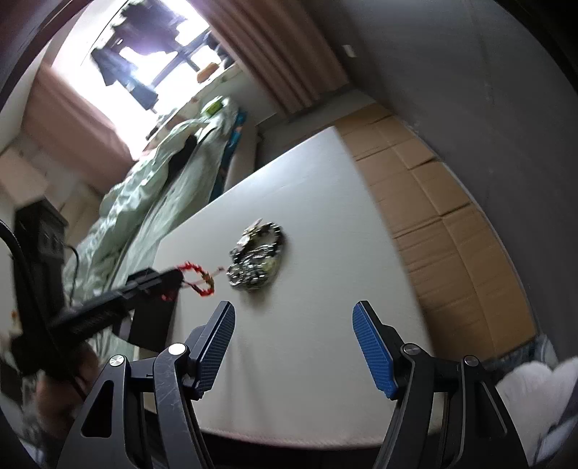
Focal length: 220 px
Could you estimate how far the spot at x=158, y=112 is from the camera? 208.5 centimetres.
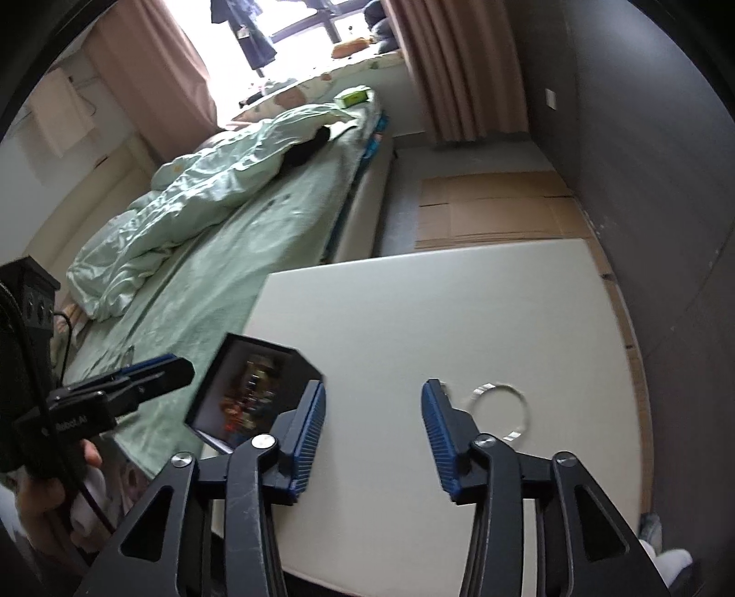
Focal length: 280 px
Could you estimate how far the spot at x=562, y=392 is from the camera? 18.9 centimetres.
